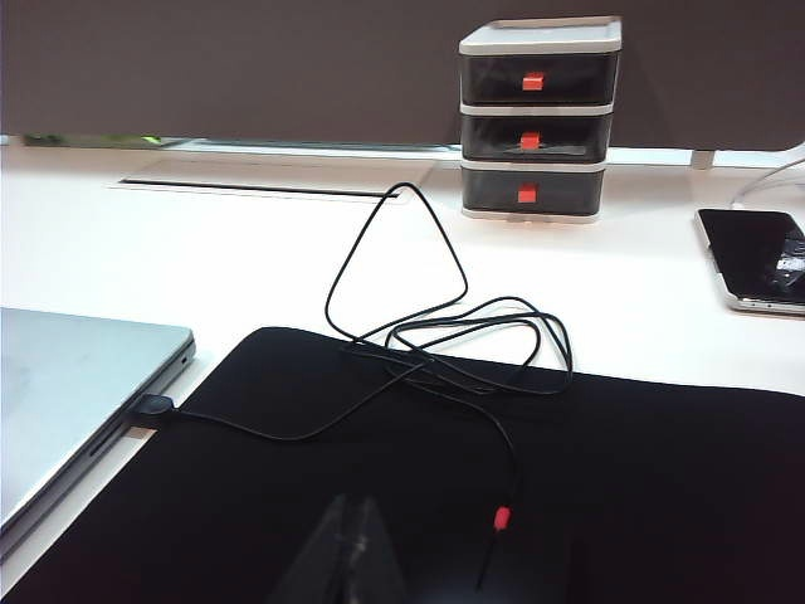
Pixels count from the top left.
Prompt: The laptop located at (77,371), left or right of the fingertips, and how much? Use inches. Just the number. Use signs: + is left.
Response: +7.7

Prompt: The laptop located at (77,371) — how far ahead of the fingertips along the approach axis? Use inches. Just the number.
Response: 8.2

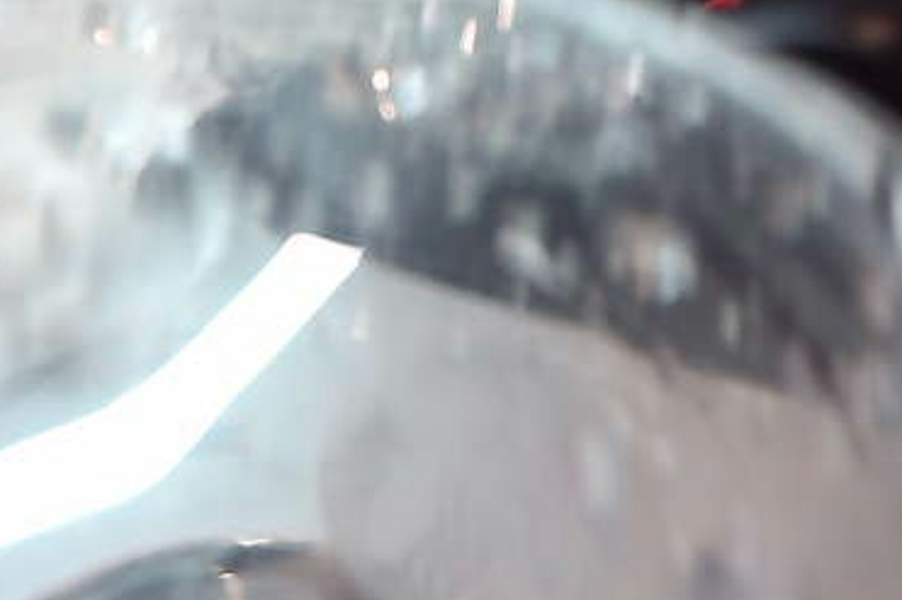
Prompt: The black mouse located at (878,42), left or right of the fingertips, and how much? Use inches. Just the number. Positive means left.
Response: -7.3

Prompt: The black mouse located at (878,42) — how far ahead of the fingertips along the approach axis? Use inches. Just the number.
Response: 11.3

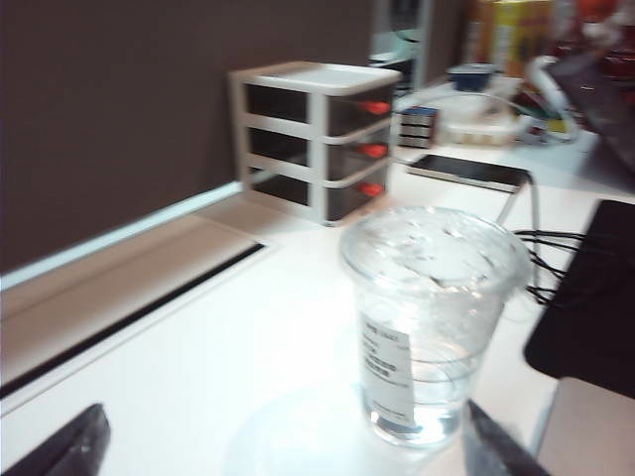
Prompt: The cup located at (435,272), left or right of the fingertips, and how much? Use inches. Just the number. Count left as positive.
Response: -2.3

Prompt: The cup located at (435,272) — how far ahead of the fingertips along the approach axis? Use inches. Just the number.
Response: 4.3

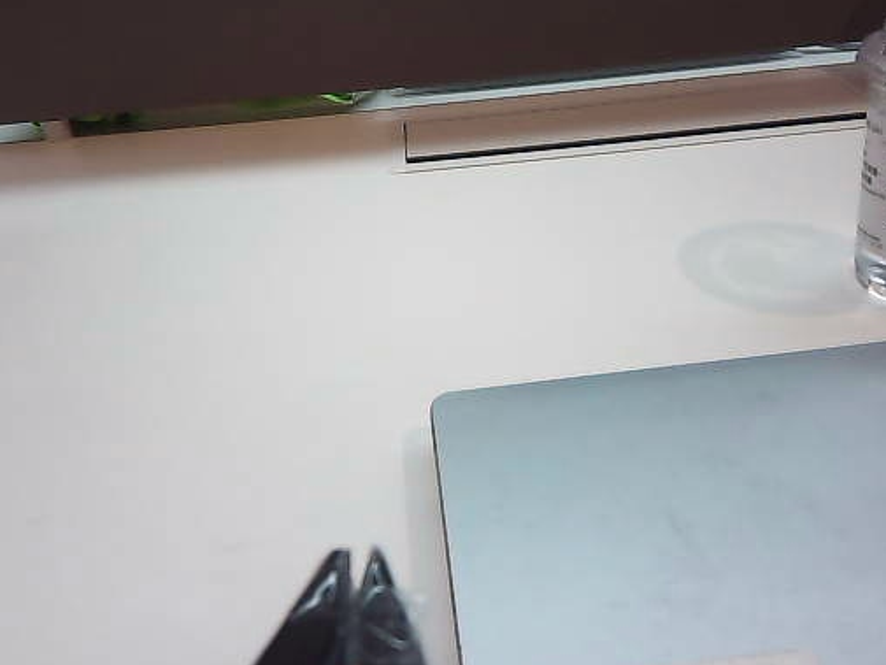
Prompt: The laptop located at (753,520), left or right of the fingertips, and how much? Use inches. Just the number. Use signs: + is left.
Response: -4.4

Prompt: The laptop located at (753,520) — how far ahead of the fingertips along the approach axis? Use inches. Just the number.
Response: 4.9

